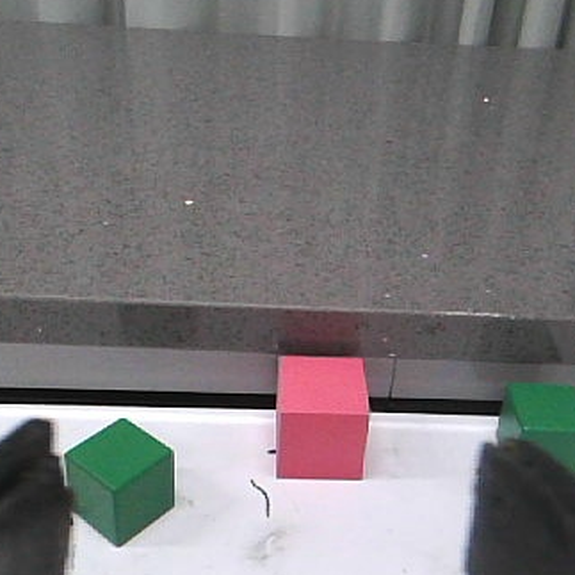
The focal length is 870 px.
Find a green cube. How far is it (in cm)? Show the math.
Location: (121, 470)
Opposite edges: (90, 436), (153, 520)
Apparent size = sqrt((153 - 90)^2 + (520 - 436)^2) = 105 px
Physical size ≈ 6.6 cm
Distance = focal length * physical size / apparent size = 870 * 6.6 / 105 = 54.7 cm
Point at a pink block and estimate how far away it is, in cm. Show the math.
Location: (324, 399)
Opposite edges: (322, 358), (322, 477)
Apparent size = 477 - 358 = 119 px
Physical size ≈ 8.1 cm
Distance = focal length * physical size / apparent size = 870 * 8.1 / 119 = 59.2 cm
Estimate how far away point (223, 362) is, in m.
0.636
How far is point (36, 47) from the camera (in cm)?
103.7
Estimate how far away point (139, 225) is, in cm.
68.8
